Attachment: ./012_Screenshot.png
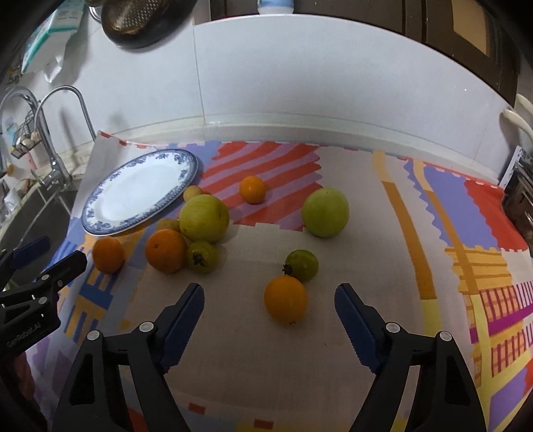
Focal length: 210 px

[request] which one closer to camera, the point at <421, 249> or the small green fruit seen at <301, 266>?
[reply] the small green fruit seen at <301, 266>
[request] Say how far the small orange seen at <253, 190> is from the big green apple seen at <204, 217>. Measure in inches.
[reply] about 2.9 inches
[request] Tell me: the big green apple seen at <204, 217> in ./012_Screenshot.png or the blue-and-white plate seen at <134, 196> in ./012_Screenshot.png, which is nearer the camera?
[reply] the big green apple
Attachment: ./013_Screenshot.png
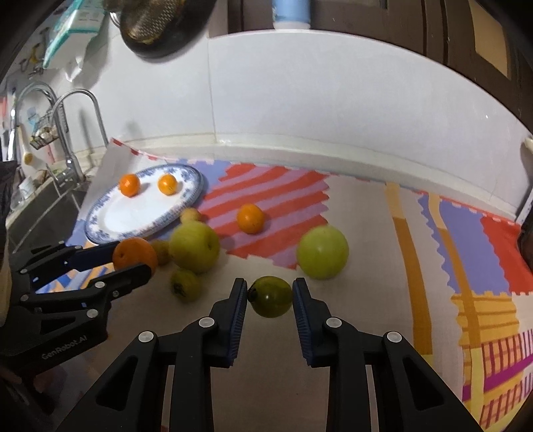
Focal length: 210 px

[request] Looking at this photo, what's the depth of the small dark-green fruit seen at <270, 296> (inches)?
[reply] about 4.6 inches
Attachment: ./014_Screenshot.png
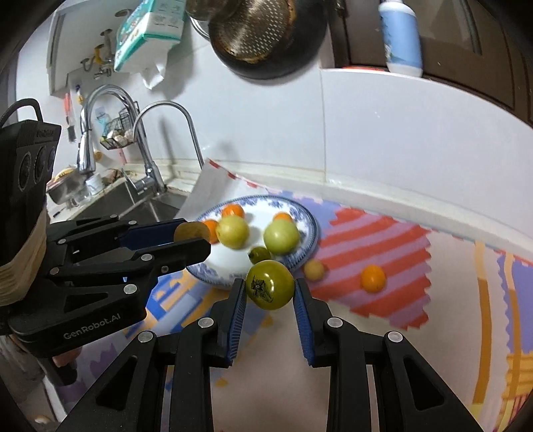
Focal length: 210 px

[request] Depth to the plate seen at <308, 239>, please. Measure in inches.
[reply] about 11.4 inches
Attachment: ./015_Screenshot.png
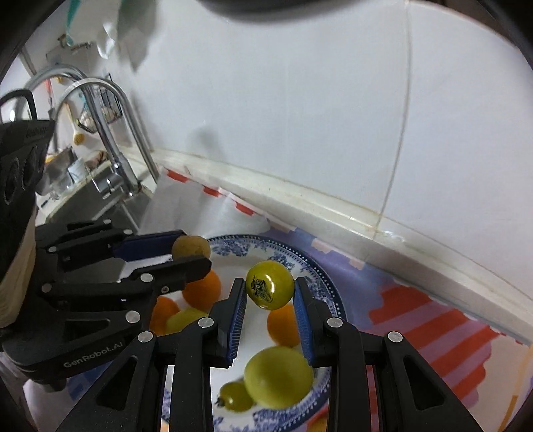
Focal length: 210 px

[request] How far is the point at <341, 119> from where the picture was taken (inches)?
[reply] about 5.3 inches
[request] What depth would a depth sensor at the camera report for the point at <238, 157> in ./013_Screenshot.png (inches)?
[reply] about 13.6 inches
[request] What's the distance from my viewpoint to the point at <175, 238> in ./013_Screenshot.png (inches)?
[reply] about 6.9 inches
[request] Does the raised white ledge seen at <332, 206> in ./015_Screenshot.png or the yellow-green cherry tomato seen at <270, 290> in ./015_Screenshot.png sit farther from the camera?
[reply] the raised white ledge
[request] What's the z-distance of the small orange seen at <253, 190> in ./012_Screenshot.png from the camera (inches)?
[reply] about 9.0 inches
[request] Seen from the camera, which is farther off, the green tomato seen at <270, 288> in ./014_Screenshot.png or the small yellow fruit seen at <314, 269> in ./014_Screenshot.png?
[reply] the small yellow fruit
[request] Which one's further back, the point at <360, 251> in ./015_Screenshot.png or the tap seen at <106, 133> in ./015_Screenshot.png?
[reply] the tap seen at <106, 133> in ./015_Screenshot.png
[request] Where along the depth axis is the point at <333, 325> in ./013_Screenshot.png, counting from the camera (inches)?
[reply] about 2.8 inches
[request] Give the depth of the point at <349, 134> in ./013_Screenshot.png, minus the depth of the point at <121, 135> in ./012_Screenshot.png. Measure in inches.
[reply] -3.1 inches
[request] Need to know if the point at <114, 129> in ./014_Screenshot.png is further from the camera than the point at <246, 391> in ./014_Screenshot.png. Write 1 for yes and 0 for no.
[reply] 1
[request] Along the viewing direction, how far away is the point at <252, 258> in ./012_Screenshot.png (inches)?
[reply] about 7.6 inches
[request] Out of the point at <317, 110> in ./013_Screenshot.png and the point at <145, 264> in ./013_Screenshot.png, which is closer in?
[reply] the point at <145, 264> in ./013_Screenshot.png
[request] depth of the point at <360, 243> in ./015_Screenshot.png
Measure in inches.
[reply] about 7.3 inches
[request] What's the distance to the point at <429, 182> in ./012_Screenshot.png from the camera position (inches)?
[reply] about 11.0 inches
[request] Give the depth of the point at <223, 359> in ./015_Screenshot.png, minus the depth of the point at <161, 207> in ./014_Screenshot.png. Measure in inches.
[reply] -17.4 inches
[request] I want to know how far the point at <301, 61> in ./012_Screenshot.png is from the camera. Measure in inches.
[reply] about 9.3 inches
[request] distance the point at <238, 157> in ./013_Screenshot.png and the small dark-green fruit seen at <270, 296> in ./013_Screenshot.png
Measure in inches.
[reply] about 11.4 inches
